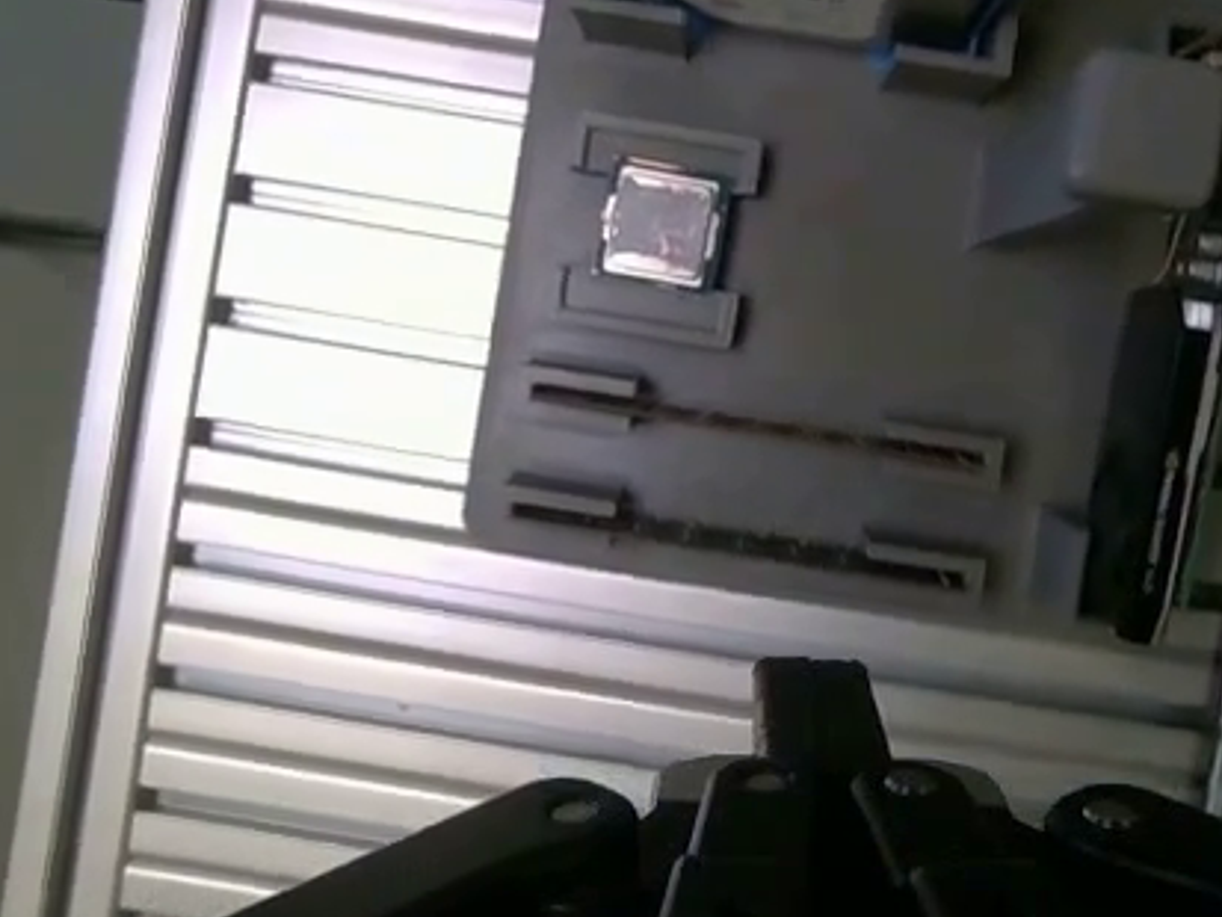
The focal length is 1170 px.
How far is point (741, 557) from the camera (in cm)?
36.2
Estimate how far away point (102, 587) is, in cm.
37.2
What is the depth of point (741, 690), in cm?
37.2
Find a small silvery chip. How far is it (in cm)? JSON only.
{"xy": [658, 211], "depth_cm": 35.1}
